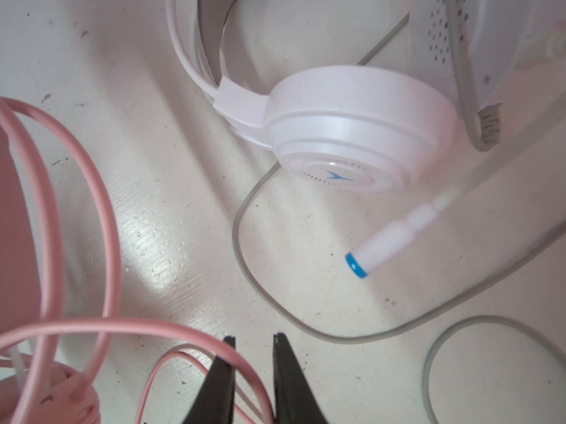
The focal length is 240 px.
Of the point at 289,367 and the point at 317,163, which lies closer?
the point at 289,367

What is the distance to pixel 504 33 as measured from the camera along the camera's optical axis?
11.7cm

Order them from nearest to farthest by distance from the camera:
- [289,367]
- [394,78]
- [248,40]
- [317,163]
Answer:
[289,367] → [394,78] → [317,163] → [248,40]

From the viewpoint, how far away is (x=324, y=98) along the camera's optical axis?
10.1 centimetres

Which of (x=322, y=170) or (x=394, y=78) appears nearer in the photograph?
(x=394, y=78)

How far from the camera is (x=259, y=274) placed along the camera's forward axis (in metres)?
0.198

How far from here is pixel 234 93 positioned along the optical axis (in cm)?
14.0

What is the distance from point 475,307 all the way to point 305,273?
0.424 ft

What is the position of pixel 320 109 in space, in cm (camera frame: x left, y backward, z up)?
(-1.5, -10.2, 4.0)

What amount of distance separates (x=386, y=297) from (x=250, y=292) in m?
0.109

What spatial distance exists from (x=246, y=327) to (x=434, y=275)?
0.503ft

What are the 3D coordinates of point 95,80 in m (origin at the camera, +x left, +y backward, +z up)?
(0.167, -0.194, 0.110)

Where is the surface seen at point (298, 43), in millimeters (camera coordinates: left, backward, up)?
(-12, -196, 128)

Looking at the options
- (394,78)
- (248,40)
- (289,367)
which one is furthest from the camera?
(248,40)

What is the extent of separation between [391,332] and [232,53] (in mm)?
247

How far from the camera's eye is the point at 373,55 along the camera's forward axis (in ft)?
0.644

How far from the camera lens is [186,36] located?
0.638 feet

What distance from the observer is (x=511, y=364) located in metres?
0.202

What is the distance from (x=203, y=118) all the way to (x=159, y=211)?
8.3 cm

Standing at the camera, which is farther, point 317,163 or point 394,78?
point 317,163

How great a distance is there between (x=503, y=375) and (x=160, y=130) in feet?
1.068

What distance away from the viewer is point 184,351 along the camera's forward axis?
0.198 m

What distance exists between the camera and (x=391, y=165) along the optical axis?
11.5cm
